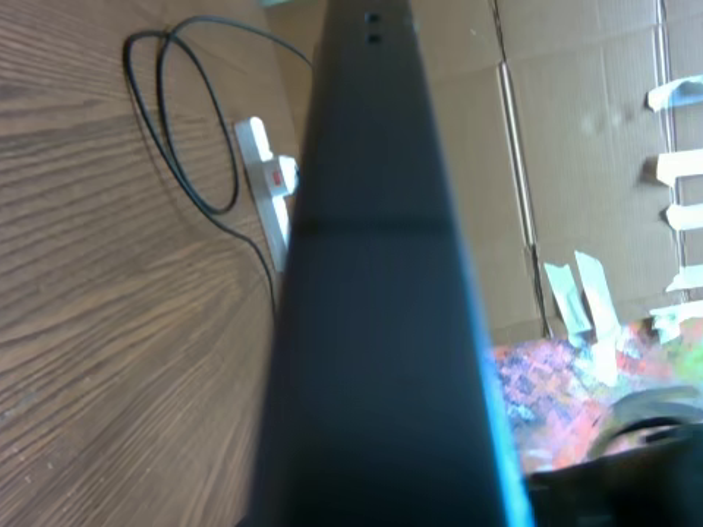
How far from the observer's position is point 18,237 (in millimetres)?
242

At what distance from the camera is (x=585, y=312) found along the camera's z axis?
3.450ft

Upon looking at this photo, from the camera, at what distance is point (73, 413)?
25.2 centimetres

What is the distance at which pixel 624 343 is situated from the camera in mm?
1072

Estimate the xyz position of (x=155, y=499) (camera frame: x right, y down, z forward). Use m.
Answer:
(-0.123, 0.149, 0.301)

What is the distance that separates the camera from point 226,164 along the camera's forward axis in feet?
1.801

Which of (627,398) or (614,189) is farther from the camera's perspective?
(627,398)

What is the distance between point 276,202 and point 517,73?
0.609 m

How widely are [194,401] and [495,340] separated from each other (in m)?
0.847

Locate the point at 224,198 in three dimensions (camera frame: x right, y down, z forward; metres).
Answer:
(-0.138, -0.071, 0.523)

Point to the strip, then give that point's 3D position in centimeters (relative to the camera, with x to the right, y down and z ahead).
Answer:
[268,174], at (-10.4, -11.2, 60.6)

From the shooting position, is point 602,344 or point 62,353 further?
point 602,344

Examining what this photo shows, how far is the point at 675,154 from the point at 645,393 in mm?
552

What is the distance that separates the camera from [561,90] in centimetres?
94.1

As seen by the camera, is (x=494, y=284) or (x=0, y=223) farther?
(x=494, y=284)

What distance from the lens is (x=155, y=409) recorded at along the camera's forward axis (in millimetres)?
322

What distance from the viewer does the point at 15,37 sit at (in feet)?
0.887

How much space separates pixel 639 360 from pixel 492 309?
0.372 meters
